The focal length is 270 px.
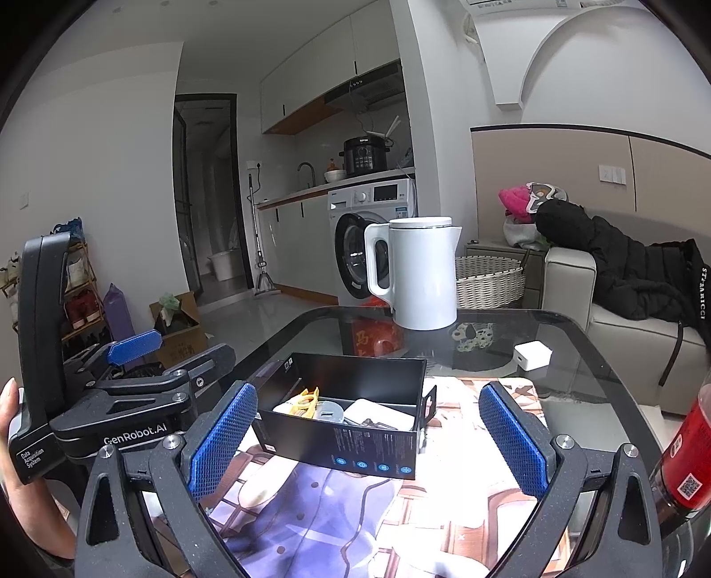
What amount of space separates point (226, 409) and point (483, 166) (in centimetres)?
178.7

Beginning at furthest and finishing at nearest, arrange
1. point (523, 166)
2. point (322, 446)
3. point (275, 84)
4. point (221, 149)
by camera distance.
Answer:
point (221, 149)
point (275, 84)
point (523, 166)
point (322, 446)

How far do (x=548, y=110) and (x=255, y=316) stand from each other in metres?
2.495

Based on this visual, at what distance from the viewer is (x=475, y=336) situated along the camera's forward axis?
0.502 metres

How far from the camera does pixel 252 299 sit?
2408 mm

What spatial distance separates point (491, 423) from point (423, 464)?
0.607 feet

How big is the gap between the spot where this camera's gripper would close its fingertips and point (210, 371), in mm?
90

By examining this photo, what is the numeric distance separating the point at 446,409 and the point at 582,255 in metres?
0.860

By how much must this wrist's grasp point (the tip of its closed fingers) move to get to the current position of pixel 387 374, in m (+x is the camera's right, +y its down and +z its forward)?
(0.022, 0.044, 0.198)

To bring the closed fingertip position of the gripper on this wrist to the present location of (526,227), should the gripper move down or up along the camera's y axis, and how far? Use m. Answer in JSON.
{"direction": "up", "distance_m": 0.417}

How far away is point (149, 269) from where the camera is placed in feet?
4.288

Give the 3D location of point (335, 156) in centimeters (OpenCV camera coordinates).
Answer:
(-29.3, -136.7, 217.9)

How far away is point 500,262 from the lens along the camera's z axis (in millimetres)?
1176

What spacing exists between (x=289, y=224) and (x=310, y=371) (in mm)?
2005

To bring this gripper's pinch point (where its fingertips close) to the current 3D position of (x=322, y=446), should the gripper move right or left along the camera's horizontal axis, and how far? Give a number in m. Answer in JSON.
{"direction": "left", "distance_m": 0.046}

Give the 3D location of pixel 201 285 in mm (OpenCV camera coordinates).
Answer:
(-1873, -261, 2650)

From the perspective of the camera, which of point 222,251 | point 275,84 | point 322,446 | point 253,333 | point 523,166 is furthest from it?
point 222,251

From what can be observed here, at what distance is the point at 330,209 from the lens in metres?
1.594

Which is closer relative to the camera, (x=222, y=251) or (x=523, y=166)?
(x=523, y=166)

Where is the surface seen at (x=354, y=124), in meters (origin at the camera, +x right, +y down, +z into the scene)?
(-0.118, -1.567, 1.940)

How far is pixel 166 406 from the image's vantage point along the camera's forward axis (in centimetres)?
9.0

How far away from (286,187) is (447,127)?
6.286 ft

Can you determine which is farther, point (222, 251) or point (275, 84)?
point (222, 251)

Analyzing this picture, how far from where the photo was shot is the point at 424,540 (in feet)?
0.530

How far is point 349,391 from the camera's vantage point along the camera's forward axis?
1.150 feet

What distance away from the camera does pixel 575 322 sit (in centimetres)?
49.4

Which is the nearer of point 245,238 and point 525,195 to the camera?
point 525,195
